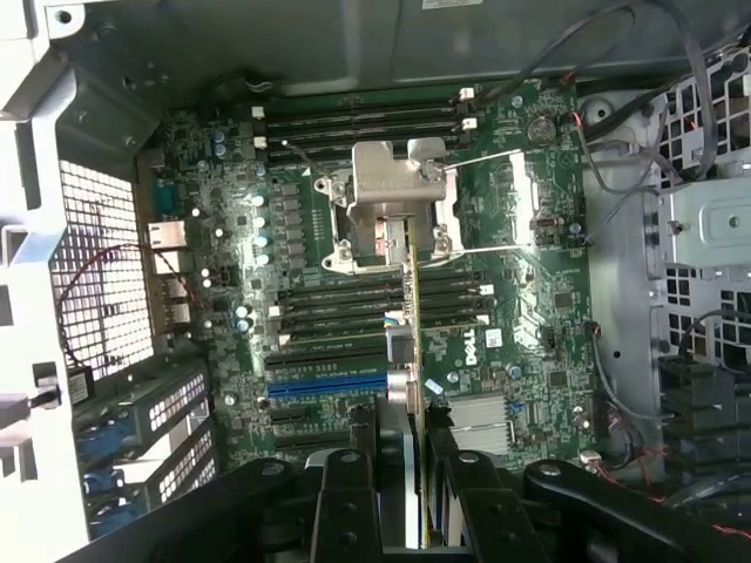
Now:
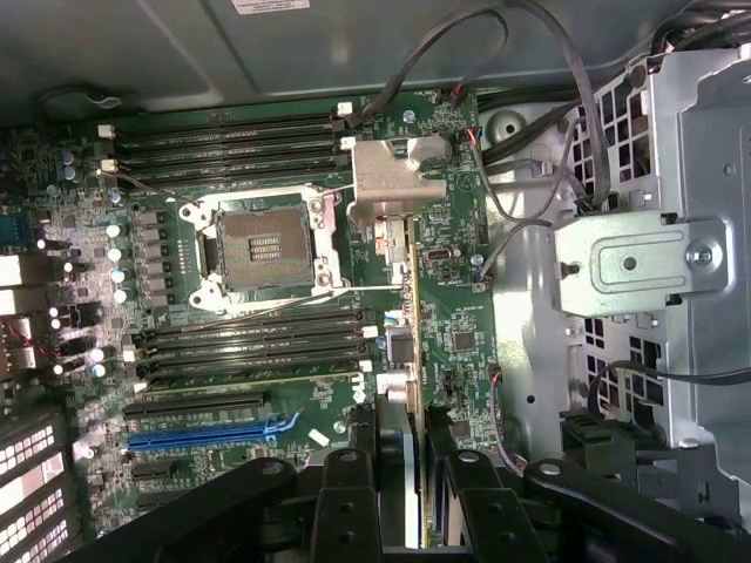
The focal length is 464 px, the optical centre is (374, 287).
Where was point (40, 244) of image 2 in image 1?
[195, 212]
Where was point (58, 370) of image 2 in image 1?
[208, 324]
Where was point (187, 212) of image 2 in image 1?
[321, 185]
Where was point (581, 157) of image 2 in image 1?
[668, 137]
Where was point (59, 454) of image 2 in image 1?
[202, 403]
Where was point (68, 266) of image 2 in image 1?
[219, 232]
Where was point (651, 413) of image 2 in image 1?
[744, 354]
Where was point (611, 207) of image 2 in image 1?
[710, 176]
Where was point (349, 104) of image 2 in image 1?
[471, 90]
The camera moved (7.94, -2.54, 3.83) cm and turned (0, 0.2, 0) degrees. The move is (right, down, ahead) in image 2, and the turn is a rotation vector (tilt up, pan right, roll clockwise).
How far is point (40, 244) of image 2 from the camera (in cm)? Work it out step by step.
In image 1: (195, 212)
Lens distortion: small
Corrected for the turn = (195, 212) rotated by (0, -0.2, 0) degrees = (193, 212)
Shift in x = 193 − 40 = 153 px
Pixels from centre = 193 − 374 = -181 px
Depth = (focal length × move right − pixels from centre × move ahead) ÷ shift = (464 × 7.94 − (-181) × 3.83) ÷ 153 = (3684.16 − (-693.23)) ÷ 153 = 4377.39 ÷ 153 = 28.6 cm
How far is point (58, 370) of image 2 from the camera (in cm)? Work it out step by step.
In image 1: (208, 324)
Lens distortion: small
Corrected for the turn = (208, 324) rotated by (0, -0.2, 0) degrees = (206, 324)
Shift in x = 206 − 58 = 148 px
Pixels from centre = 206 − 374 = -168 px
Depth = (focal length × move right − pixels from centre × move ahead) ÷ shift = (464 × 7.94 − (-168) × 3.83) ÷ 148 = (3684.16 − (-643.44)) ÷ 148 = 4327.6 ÷ 148 = 29.2 cm
